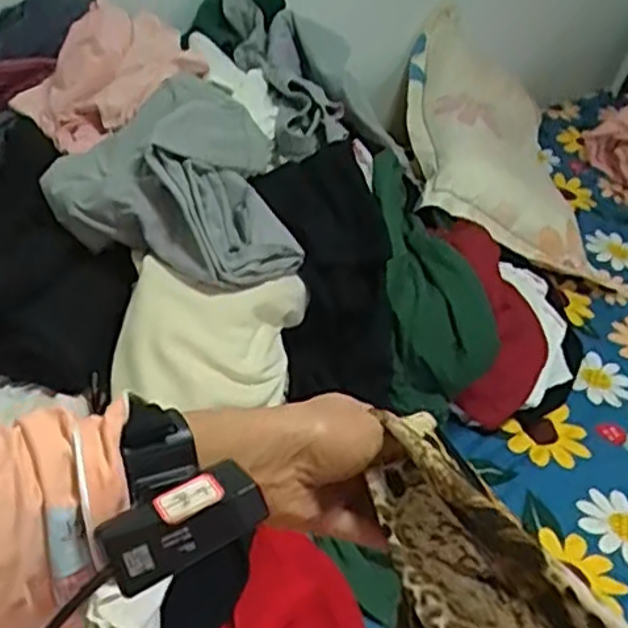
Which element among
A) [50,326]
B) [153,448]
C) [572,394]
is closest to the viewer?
[153,448]

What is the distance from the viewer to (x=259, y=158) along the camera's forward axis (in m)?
1.000

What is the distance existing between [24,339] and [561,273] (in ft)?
3.630

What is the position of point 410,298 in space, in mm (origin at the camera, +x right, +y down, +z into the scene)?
(132, -20, 1058)

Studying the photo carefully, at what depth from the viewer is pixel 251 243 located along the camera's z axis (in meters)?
0.898

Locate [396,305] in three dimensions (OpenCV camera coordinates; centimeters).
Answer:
(11.1, -1.1, 104.8)

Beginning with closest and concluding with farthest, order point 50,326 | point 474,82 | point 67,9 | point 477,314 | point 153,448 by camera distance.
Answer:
1. point 153,448
2. point 50,326
3. point 477,314
4. point 67,9
5. point 474,82

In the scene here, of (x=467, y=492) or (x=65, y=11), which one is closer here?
(x=467, y=492)

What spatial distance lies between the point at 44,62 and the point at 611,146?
4.674ft

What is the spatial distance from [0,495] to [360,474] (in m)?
0.194

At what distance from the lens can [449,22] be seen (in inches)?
71.01

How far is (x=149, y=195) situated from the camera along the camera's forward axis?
88.9 cm

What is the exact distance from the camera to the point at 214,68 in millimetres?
1098

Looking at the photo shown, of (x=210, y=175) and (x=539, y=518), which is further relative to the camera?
(x=539, y=518)

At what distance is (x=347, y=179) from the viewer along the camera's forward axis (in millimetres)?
1055

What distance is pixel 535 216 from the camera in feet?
5.061

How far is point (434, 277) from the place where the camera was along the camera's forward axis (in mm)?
1037

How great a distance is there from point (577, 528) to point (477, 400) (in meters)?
0.240

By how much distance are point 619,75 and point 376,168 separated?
1.752m

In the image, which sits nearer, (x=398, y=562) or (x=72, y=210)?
(x=398, y=562)

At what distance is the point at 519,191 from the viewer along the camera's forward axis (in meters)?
1.535

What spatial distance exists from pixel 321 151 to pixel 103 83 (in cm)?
32.4

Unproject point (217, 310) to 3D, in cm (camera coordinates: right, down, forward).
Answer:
(-11.3, -0.4, 88.7)
